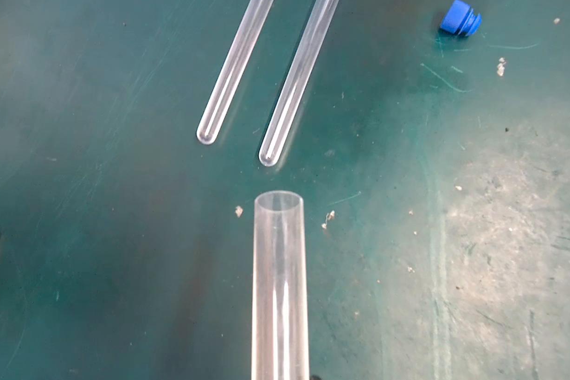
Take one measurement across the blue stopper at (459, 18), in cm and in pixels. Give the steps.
Real size ≈ 2.1 cm
Edge pixels: (447, 12), (477, 29)
Apparent size = √((477 − 447)² + (29 − 12)²) = 34 px
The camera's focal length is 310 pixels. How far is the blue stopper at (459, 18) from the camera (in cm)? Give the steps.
Depth = focal length × real size / apparent size = 310 × 2.1 / 34 = 19.1 cm
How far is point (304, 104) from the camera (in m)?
0.21
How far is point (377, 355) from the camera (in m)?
0.18
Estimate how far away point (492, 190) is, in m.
0.18
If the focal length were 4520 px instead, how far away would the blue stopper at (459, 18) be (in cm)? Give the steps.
Depth = focal length × real size / apparent size = 4520 × 2.1 / 34 = 279.2 cm
